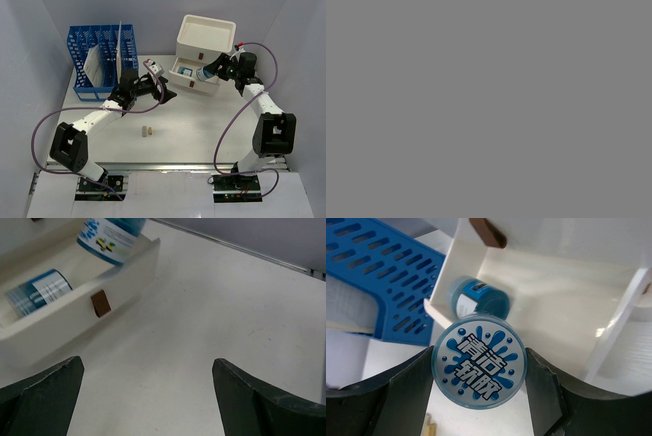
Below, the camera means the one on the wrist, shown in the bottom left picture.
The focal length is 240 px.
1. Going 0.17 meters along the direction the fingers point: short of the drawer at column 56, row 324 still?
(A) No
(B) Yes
(A) No
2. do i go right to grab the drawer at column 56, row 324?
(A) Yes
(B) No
(B) No
